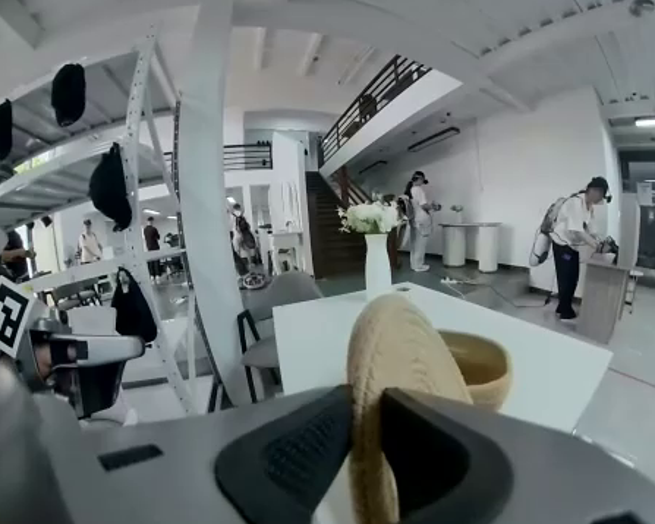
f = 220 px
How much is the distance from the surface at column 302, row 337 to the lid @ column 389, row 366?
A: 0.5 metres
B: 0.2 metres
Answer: A
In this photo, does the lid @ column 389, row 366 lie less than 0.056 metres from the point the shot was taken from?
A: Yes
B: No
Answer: B
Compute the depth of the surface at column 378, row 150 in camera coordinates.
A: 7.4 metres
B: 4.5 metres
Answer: B
